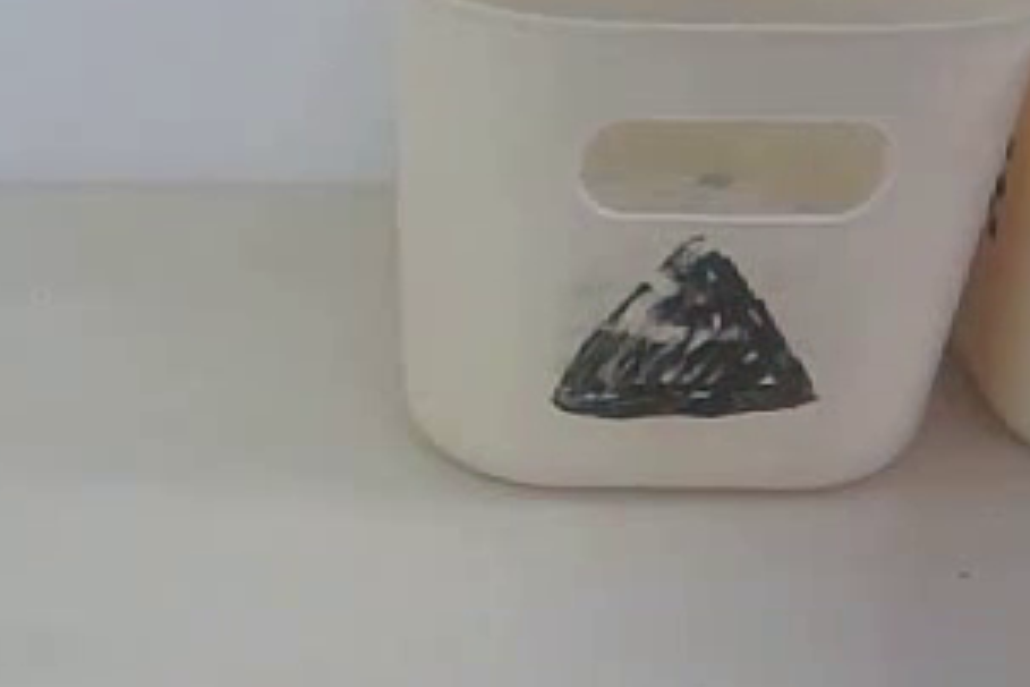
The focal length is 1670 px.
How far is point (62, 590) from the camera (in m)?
0.434
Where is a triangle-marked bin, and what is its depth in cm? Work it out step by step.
Location: (722, 45)
Endpoints: (399, 149), (1001, 149)
Size in pixels = 1001 − 399 = 602 px
True size ≈ 15.3 cm
Distance from the camera = focal length × true size / size in pixels = 1670 × 15.3 / 602 = 42.4 cm
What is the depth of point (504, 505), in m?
0.471
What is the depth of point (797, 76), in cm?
39.7
